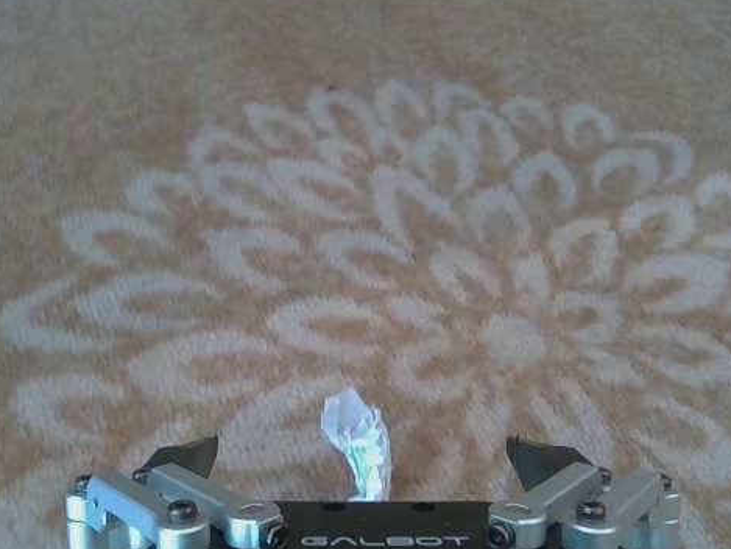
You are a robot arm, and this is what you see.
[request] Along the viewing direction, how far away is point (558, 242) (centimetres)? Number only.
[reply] 34.4
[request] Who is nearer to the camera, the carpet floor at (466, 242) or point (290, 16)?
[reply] carpet floor at (466, 242)
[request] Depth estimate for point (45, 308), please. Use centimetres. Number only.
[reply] 26.9
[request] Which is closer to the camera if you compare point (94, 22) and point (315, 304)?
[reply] point (315, 304)
